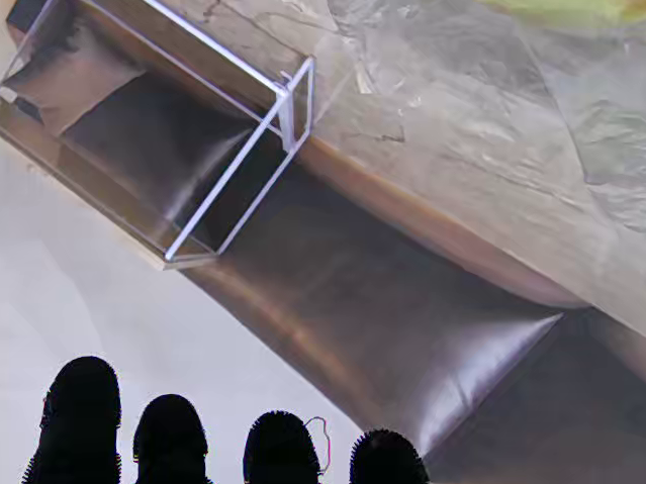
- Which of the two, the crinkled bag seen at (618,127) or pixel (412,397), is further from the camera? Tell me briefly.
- Pixel (412,397) is the farther one.
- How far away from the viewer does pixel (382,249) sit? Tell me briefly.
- It's 61.2 cm away.
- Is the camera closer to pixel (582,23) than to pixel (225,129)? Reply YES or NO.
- YES.
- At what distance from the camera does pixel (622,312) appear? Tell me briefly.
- Close to 51.4 cm.
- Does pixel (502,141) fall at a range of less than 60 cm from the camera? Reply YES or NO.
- YES.
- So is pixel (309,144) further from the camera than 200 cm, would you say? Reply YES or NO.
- NO.
